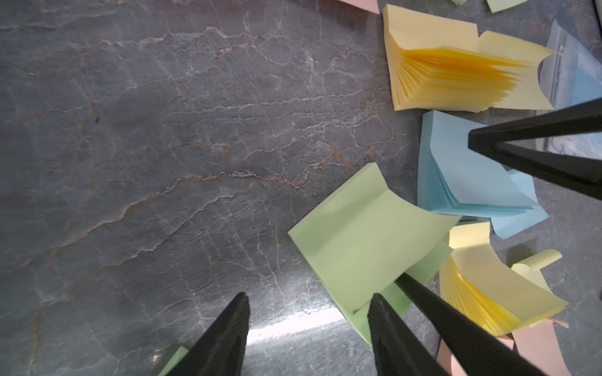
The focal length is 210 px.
Suppose the image is mirrored so that its top and bottom trade places. Is the blue page @ <511, 225> then on the right or left side?
Right

To drag the blue page @ <511, 225> away from the centre of the photo, which way should it be pulled, left or right?
Right

A scanner reads this picture one horizontal line at a time, beginning with the bottom line. Which of the blue page @ <511, 225> or the pink page @ <536, 340> does it reach first?
The pink page

